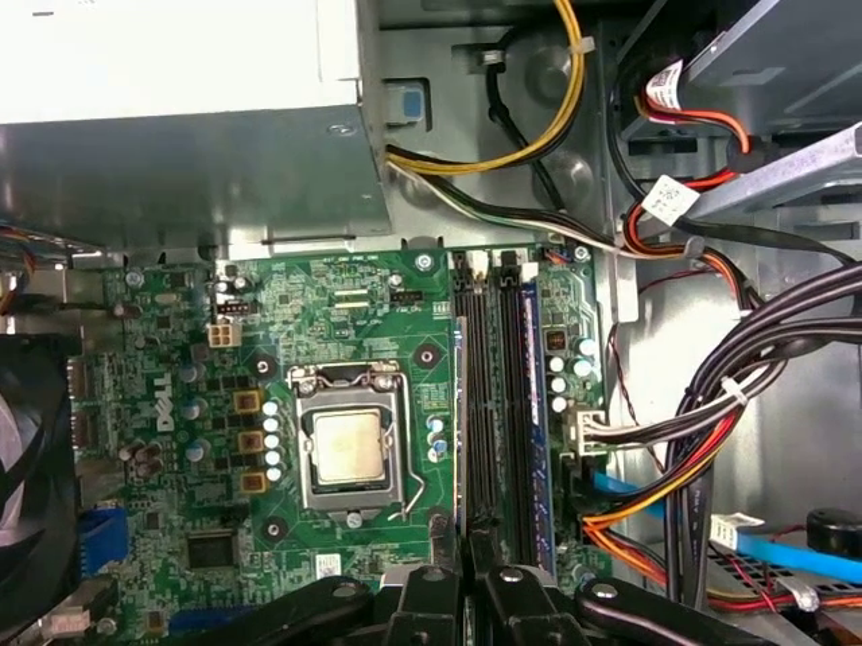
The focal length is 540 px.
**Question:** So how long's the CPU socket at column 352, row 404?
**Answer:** 6.6 cm.

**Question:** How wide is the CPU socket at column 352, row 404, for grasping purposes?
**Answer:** 4.6 cm.

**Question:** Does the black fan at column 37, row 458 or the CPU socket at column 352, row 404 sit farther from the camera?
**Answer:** The CPU socket.

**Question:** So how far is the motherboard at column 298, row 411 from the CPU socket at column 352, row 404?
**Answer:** 2.4 cm.

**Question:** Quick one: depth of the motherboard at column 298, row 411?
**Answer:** 24.0 cm.

